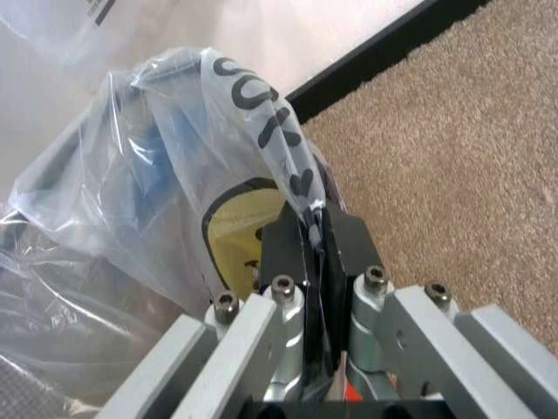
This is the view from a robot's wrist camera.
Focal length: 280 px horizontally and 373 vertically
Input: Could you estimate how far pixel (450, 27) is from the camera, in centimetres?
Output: 38.1
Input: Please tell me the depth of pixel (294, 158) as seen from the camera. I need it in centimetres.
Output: 12.2
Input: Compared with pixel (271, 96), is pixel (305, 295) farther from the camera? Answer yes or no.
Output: no
